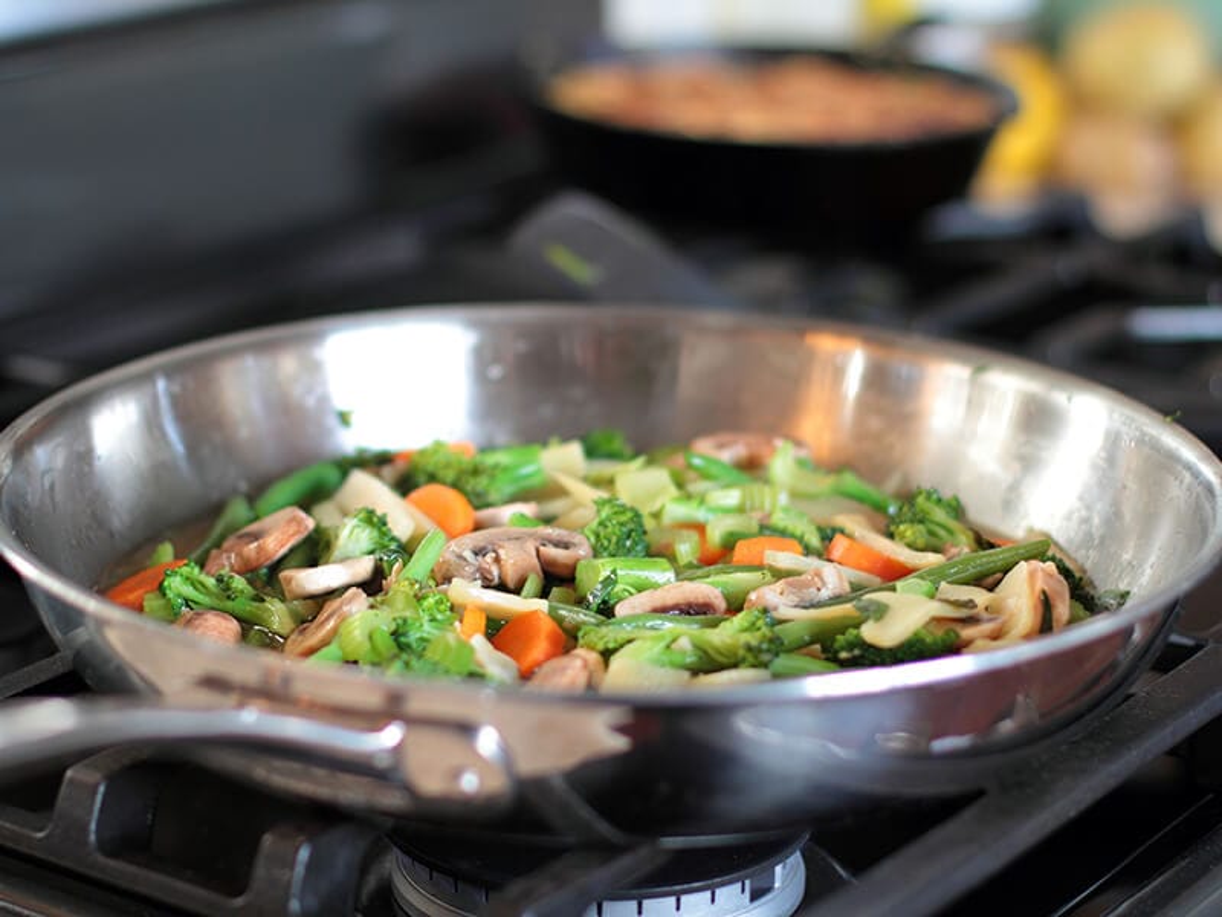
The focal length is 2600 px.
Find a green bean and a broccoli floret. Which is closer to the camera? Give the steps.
Green bean: at (300, 488), depth: about 80.7 cm
Broccoli floret: at (711, 645), depth: about 66.6 cm
Depths: 66.6 < 80.7
Closer: broccoli floret
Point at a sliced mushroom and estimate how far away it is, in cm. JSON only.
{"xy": [512, 555], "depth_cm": 72.4}
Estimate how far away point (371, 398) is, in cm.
83.8
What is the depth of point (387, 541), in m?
0.75
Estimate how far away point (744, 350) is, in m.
0.86
